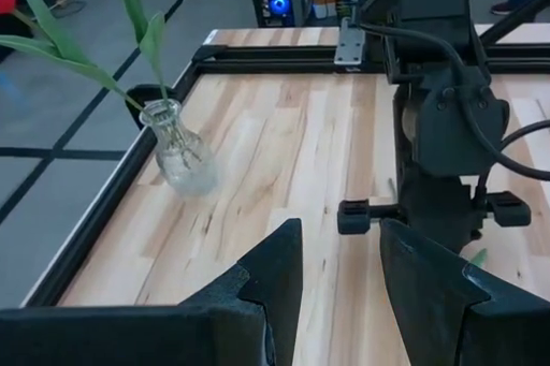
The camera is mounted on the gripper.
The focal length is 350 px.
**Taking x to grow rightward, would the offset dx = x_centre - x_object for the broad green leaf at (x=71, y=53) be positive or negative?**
positive

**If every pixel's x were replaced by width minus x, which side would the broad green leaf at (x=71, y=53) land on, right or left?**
right

